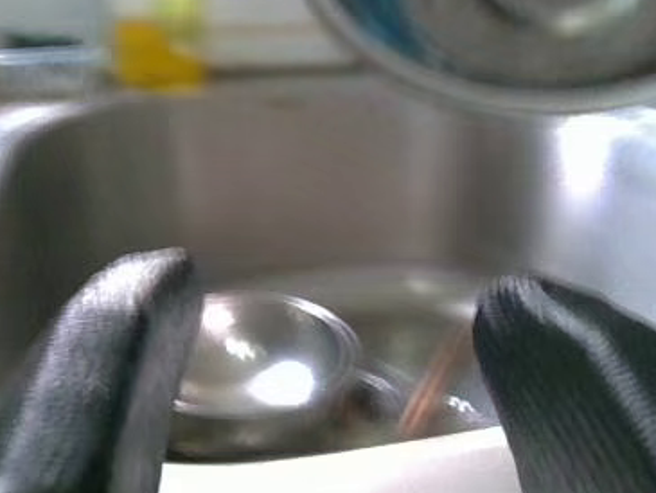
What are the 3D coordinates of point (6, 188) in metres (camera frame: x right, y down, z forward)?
(-0.179, -0.033, 0.396)

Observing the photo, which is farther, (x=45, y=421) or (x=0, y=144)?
(x=0, y=144)

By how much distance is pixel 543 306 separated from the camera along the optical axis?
91 millimetres

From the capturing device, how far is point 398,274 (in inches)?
25.59

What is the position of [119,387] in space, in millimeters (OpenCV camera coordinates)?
(-19, 13, 66)

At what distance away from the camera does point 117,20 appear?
54.9 cm

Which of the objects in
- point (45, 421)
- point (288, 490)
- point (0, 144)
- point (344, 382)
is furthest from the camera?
point (344, 382)

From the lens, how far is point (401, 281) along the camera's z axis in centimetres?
64.9

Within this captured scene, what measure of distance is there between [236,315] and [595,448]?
0.47 m

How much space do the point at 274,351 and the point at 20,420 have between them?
0.46 metres

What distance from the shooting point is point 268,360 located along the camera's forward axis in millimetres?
515

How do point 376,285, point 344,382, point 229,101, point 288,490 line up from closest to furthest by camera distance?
point 288,490 → point 344,382 → point 229,101 → point 376,285

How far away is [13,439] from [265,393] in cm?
44.4

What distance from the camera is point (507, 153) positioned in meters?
0.60

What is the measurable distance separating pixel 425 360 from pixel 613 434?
1.790 feet

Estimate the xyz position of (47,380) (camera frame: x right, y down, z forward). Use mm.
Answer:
(-25, 12, 65)

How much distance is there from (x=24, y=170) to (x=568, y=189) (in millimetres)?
396

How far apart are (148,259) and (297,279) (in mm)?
545

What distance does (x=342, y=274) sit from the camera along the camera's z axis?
25.41 inches

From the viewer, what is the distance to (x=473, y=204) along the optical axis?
620 millimetres

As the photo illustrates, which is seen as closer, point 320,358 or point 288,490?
point 288,490

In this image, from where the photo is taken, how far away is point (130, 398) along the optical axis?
0.07m

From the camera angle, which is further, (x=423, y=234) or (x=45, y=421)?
(x=423, y=234)
